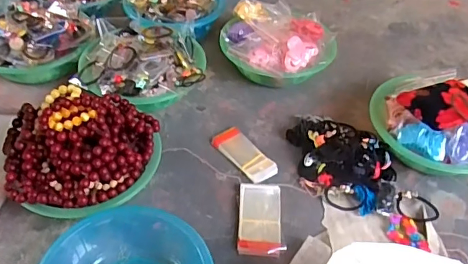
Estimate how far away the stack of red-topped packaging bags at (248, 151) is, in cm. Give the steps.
Endpoints: (220, 132), (269, 178)
True span ≈ 12.0 cm
Apparent span = sqrt((269 - 220)^2 + (178 - 132)^2) = 67 px
Focal length ≈ 460 px
Depth = focal length * true span / apparent span = 460 * 12.0 / 67 = 82.4 cm
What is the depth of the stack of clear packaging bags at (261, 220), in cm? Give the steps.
Endpoints: (260, 184), (260, 256)
True span ≈ 11.4 cm
Apparent span = 256 - 184 = 72 px
Depth = focal length * true span / apparent span = 460 * 11.4 / 72 = 72.8 cm
